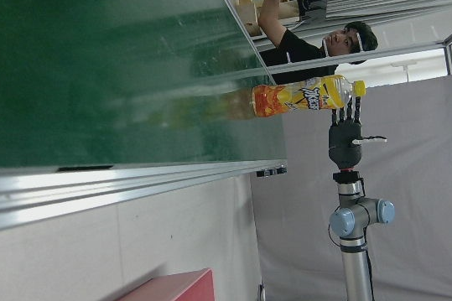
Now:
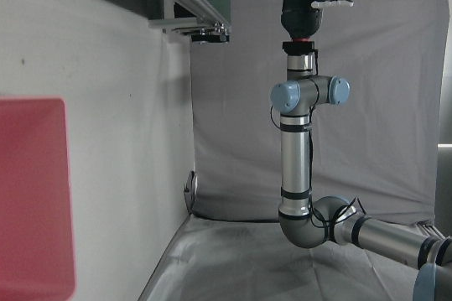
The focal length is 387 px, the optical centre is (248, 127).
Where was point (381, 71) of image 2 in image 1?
[419, 181]
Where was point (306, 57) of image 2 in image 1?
[354, 184]
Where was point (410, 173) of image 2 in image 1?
out of view
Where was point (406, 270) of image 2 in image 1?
out of view
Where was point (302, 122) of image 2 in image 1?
[359, 243]
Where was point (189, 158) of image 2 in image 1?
[257, 273]
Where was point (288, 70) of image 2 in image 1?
[340, 194]
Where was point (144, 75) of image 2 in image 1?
[225, 212]
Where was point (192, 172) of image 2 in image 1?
[260, 286]
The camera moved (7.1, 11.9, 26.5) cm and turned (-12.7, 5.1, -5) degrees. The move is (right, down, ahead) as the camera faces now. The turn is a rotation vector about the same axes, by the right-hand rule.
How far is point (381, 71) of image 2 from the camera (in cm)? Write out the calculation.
In image 1: (419, 181)
Lens distortion: small
Corrected for the turn = (419, 181) rotated by (12.7, -5.1, 5) degrees = (376, 107)
Parallax in y = 107 - 71 = 36 px
Pixels from centre = 107 - 127 = -20 px
Depth = (focal length * move down - pixels from centre * move ahead) / parallax = (387 * 11.9 - (-20) * 26.5) / 36 = (4605.3 - (-530)) / 36 = 5135.3 / 36 = 142.6 cm
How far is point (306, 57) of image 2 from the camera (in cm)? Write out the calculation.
In image 1: (354, 184)
Lens distortion: small
Corrected for the turn = (354, 184) rotated by (12.7, -5.1, 5) degrees = (315, 105)
Parallax in y = 105 - 57 = 48 px
Pixels from centre = 105 - 127 = -22 px
Depth = (focal length * move down - pixels from centre * move ahead) / parallax = (387 * 11.9 - (-22) * 26.5) / 48 = (4605.3 - (-583)) / 48 = 5188.3 / 48 = 108.1 cm
